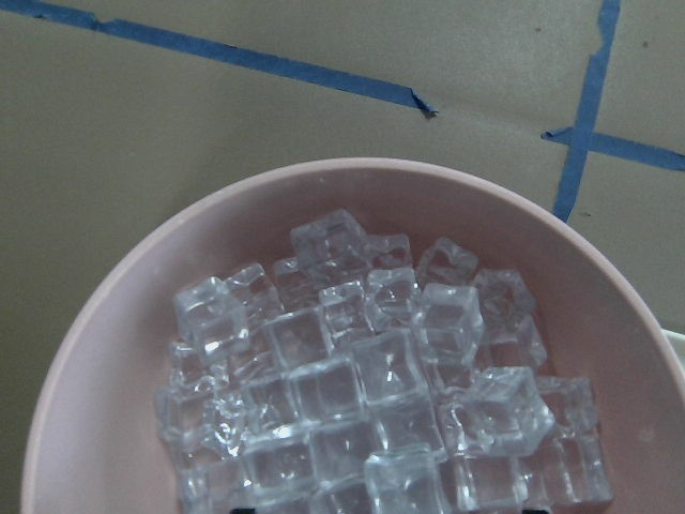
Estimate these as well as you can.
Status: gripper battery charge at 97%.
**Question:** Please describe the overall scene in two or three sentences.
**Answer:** A round pink container holds many clear, ice-like cubes of differing sizes. It rests on a dull beige or brown surface marked with strips of blue tape. Part of a pale object is visible at the right edge of the view.

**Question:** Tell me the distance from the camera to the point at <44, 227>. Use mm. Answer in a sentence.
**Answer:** From the lens, the point at <44, 227> is about 263 mm away.

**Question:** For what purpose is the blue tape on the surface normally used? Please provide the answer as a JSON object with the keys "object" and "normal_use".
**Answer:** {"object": "blue tape", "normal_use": "marking or masking areas on a surface"}

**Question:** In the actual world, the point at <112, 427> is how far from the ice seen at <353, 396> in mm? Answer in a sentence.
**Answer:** In the real scene, the point at <112, 427> and the ice seen at <353, 396> are separated by 88 mm, point to point.

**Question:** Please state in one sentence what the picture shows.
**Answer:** The picture shows a pink bowl-like container filled with transparent cubes, standing on a surface marked with blue tape.

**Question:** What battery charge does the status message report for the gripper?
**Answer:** 97%

